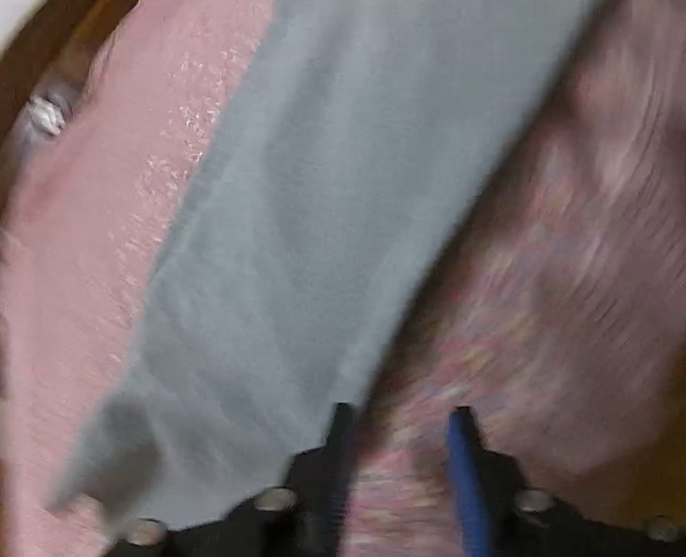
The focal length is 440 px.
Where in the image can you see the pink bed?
[132, 120]

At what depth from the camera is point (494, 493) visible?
0.242 feet

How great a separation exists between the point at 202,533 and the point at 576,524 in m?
0.070

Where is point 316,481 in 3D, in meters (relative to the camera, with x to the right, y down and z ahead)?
(-0.006, 0.040, 0.081)

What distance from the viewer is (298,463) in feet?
0.290

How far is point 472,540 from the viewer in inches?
2.71

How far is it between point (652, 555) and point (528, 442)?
0.053 m

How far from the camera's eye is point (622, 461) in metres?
0.094

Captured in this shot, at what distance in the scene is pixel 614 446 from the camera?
9.5cm

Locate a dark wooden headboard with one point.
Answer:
(12, 106)

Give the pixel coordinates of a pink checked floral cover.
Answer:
(592, 248)

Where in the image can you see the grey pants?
[344, 164]

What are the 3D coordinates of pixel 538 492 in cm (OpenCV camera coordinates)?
(3.7, 4.2, 7.1)

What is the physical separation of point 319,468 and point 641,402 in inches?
3.44

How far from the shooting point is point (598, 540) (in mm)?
58

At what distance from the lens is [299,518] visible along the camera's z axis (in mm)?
72

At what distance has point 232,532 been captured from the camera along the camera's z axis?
0.215 feet
